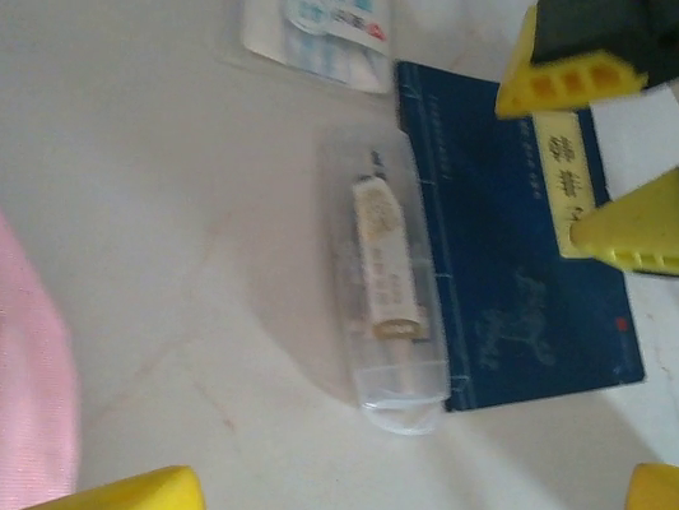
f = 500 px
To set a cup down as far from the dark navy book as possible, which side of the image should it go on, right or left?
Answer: Left
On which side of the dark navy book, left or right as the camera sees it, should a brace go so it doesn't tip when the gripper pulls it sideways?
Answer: Left
